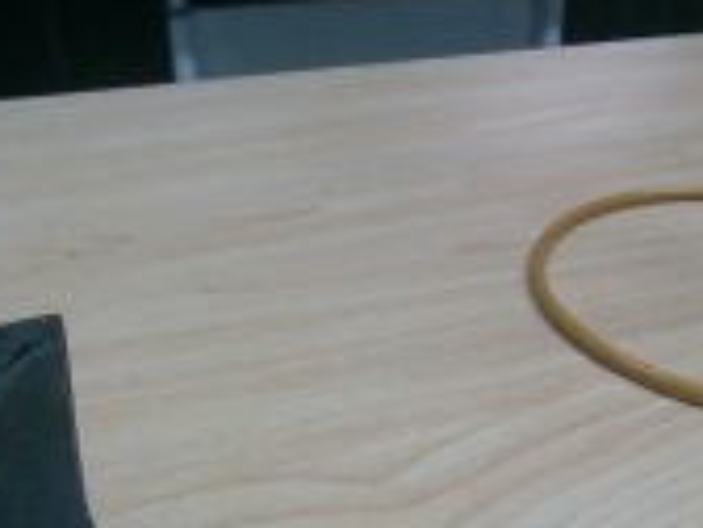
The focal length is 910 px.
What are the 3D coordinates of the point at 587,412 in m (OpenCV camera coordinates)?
(0.063, 0.040, 0.237)

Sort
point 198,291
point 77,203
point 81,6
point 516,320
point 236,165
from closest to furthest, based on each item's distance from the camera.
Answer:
point 516,320, point 198,291, point 77,203, point 236,165, point 81,6

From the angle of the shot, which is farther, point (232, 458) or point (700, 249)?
point (700, 249)

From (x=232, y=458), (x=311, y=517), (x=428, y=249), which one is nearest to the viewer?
(x=311, y=517)

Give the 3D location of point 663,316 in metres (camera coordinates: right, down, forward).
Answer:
(0.099, 0.017, 0.280)

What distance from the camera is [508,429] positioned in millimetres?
232

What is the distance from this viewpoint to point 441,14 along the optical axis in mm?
1867

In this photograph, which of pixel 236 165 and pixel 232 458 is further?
pixel 236 165

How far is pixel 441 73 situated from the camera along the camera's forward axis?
1.758ft

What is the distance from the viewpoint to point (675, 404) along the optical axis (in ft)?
0.786

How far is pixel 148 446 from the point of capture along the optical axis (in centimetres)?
23.2

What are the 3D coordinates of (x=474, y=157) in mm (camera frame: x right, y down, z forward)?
(57, -48, 413)

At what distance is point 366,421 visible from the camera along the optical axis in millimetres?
237

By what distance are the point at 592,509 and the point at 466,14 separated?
1.779 metres

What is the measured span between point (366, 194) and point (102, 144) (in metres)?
0.138

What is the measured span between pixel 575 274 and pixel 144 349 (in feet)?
0.470

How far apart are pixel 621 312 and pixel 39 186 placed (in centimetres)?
24.5

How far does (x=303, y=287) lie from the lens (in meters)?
0.305

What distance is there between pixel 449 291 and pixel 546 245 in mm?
45

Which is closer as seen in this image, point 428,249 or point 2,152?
point 428,249

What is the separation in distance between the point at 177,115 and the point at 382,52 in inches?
57.40

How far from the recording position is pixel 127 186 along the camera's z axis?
39.0 centimetres

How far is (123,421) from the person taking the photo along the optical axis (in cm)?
24.2
